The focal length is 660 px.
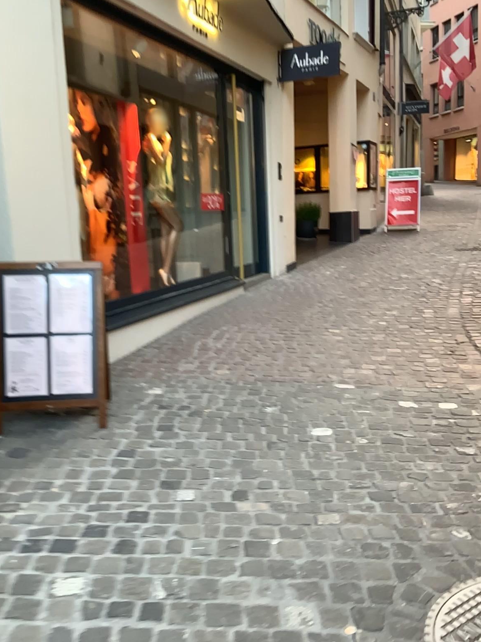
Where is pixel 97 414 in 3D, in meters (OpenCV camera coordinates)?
(-0.74, 0.48, 3.40)

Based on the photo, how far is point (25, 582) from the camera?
6.75 feet

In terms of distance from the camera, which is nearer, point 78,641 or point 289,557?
point 78,641

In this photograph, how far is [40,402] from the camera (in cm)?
330

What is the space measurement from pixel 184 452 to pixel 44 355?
0.89 m

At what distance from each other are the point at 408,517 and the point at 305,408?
120cm

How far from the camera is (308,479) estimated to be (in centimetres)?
278

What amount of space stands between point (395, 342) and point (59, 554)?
323 centimetres

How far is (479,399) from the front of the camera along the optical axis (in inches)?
147

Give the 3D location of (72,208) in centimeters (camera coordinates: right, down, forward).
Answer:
(-103, -69, 406)

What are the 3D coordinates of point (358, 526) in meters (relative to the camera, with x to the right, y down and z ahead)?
(0.43, 0.74, 2.41)

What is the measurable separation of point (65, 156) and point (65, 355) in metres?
1.37

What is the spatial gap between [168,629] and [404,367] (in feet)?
9.12

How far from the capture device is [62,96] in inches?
155

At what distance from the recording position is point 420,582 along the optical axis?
209 centimetres

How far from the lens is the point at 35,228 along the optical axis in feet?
12.6

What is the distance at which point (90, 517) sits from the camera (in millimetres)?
2448

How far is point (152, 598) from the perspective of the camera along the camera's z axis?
2.01 m

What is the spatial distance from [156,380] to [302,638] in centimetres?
245
